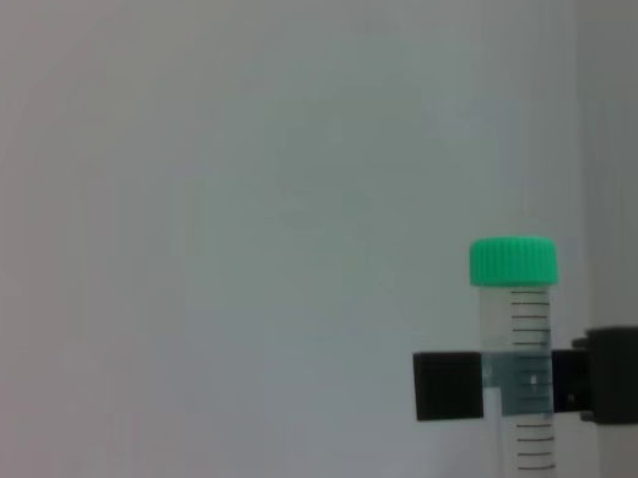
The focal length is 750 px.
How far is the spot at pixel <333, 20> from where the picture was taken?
Close to 62 centimetres.

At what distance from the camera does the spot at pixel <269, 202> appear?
It's 56 centimetres away.

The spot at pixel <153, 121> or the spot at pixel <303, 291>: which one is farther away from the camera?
The spot at pixel <303, 291>, by depth.

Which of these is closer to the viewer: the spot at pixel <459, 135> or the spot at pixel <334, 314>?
The spot at pixel <334, 314> is nearer.

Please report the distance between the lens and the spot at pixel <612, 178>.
Close to 96 centimetres.

